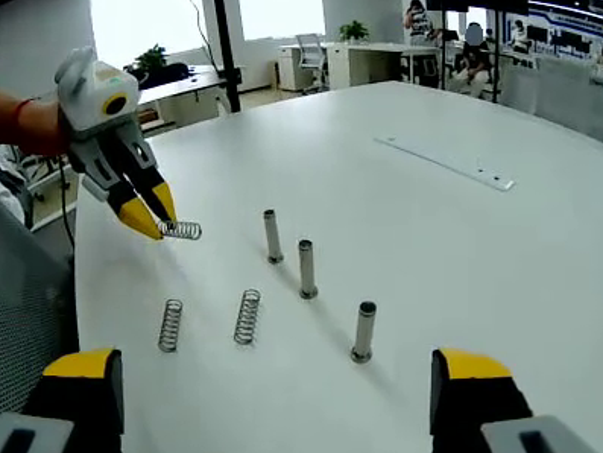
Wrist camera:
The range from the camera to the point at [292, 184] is 48 centimetres.
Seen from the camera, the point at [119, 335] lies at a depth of 25 centimetres.
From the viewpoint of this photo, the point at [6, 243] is 24 centimetres away.
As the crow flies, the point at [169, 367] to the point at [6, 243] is 24 centimetres.
